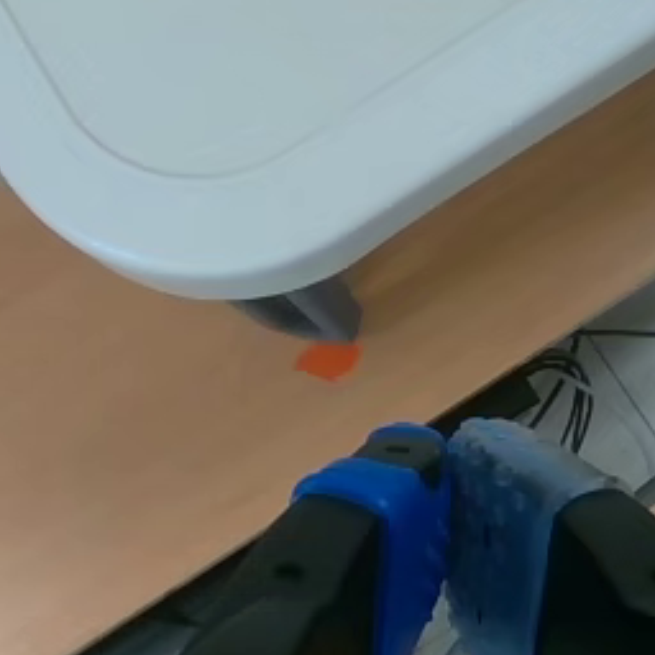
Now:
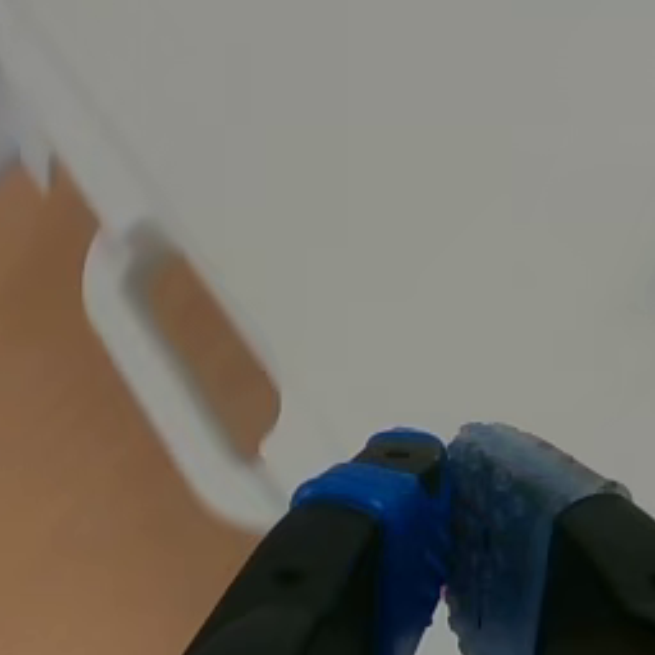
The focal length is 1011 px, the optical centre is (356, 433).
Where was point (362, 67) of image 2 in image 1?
out of view
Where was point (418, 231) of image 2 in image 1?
out of view
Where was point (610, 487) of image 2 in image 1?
on the gripper
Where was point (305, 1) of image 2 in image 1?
out of view
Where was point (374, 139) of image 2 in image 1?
out of view
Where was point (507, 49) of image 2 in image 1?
out of view
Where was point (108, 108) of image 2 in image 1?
out of view
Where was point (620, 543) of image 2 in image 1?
on the gripper
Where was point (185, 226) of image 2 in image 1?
out of view
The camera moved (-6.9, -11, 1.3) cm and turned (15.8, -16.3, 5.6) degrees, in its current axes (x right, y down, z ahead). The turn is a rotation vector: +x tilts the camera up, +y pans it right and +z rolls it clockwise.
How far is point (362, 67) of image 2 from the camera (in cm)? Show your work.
Match in image 1: out of view, so can't triangulate
Depth ≈ 33.5 cm
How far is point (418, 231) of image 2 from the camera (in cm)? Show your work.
Match in image 1: out of view, so can't triangulate
Depth ≈ 30.8 cm
